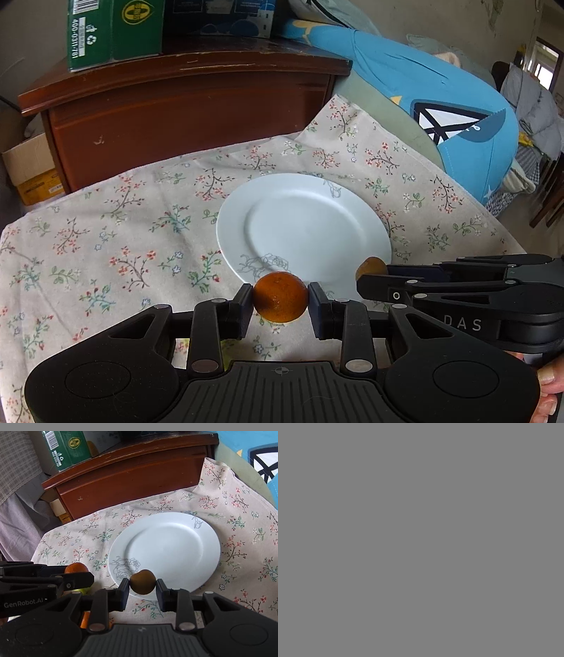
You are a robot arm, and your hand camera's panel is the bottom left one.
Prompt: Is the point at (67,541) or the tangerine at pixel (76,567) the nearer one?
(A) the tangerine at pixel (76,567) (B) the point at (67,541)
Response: A

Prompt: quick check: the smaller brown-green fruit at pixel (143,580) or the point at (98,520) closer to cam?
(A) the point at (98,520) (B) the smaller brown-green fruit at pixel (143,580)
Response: B

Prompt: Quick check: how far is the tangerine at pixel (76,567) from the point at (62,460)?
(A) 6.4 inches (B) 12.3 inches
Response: B

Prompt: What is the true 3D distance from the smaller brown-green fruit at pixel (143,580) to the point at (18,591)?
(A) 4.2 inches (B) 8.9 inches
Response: A

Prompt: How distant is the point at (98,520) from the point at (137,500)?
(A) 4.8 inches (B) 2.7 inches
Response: A

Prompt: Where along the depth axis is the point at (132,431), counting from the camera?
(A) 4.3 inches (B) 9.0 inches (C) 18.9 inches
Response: C

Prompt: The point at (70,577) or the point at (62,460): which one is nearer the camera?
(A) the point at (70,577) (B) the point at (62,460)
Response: A

